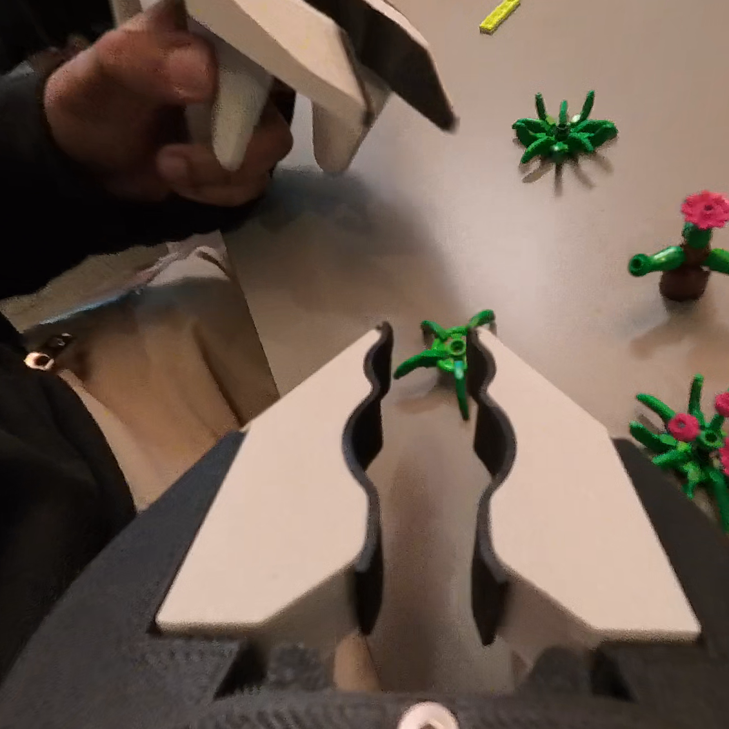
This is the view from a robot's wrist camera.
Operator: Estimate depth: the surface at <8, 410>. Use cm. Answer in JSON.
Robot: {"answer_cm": 21.4}
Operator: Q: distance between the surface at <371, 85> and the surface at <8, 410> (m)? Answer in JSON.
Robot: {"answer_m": 0.178}
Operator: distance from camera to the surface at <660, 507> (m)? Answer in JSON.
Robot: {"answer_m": 0.073}
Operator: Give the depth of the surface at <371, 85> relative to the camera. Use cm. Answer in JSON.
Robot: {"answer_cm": 17.8}
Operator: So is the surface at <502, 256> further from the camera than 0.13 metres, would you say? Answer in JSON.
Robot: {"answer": true}
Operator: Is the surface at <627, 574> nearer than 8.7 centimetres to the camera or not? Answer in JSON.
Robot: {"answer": true}
